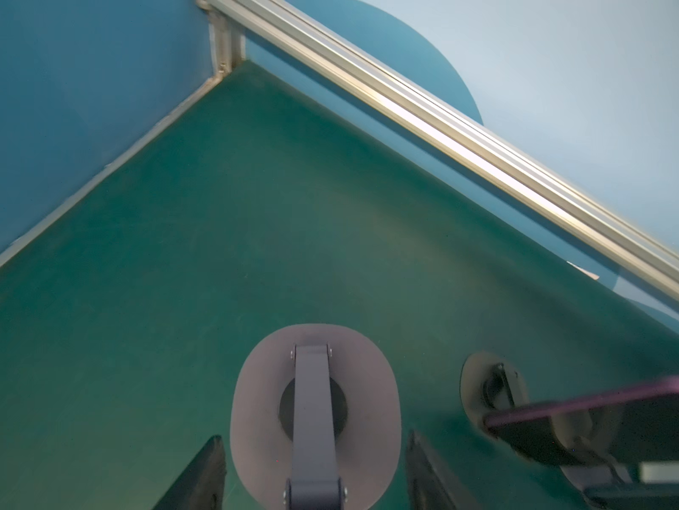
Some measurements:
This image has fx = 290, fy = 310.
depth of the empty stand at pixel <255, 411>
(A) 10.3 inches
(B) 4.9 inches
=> B
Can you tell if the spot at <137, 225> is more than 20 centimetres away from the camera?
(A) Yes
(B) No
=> A
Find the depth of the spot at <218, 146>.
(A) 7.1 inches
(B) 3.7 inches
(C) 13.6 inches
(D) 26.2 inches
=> C
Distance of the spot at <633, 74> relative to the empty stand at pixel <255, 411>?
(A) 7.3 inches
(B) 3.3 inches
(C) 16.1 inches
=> C
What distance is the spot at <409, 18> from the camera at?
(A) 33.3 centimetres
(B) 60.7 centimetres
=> A
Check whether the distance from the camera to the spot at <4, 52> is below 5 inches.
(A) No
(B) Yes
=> A
